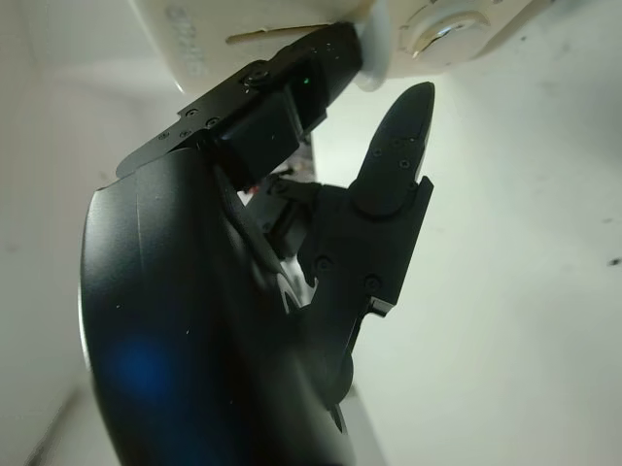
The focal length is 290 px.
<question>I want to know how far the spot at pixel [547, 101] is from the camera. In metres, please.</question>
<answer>0.128</answer>
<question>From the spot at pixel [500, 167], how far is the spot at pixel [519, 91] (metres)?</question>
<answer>0.040</answer>
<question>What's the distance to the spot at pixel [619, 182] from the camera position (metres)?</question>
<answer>0.108</answer>
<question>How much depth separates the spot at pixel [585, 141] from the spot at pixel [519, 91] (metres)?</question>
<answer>0.023</answer>
